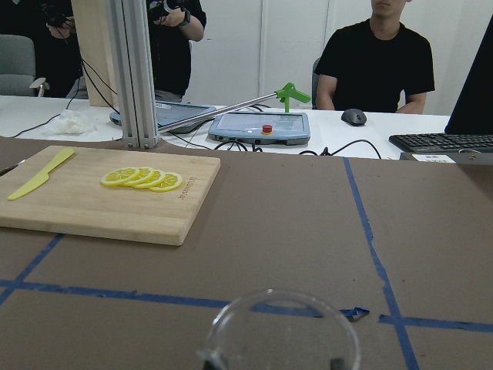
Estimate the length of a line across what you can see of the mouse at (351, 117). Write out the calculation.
Actual size ~ 8.2 cm
Edges: (341, 117), (366, 117)
Size in pixels = 366 - 341 = 25 px
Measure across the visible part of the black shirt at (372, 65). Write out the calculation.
Actual size ~ 50.2 cm
Edges: (319, 63), (432, 69)
Size in pixels = sqrt((432 - 319)**2 + (69 - 63)**2) = 113 px
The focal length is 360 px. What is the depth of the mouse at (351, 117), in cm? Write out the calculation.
Distance = focal length * actual size / size in pixels = 360 * 8.2 / 25 = 118.1 cm
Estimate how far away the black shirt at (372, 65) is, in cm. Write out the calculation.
Distance = focal length * actual size / size in pixels = 360 * 50.2 / 113 = 159.9 cm
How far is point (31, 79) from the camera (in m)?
2.347
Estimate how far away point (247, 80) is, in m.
2.519
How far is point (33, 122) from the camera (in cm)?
115.7
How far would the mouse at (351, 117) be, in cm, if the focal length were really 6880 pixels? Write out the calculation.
Distance = focal length * actual size / size in pixels = 6880 * 8.2 / 25 = 2256.6 cm
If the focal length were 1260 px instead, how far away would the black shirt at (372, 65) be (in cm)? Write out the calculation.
Distance = focal length * actual size / size in pixels = 1260 * 50.2 / 113 = 559.8 cm
